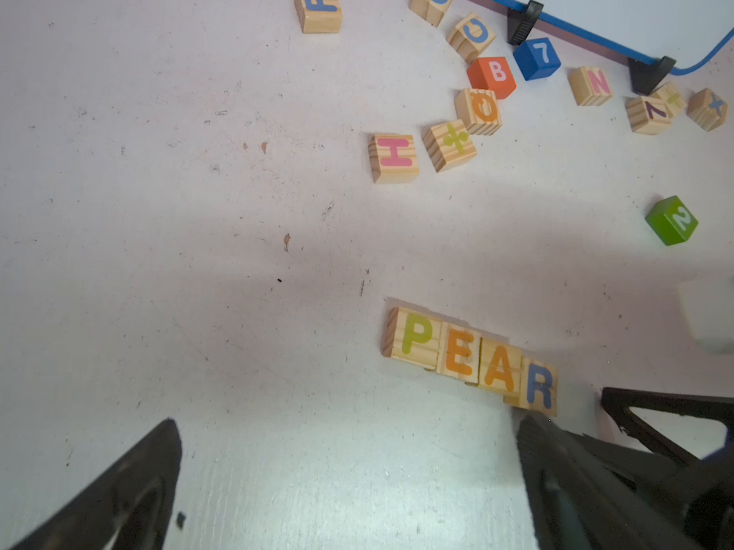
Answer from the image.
<question>from the fingertips, is the green cube under 20 cm away</question>
<answer>no</answer>
<question>State the distance between the gripper fingertips and the block at pixel x=317, y=1.</question>
<answer>26.9 cm</answer>
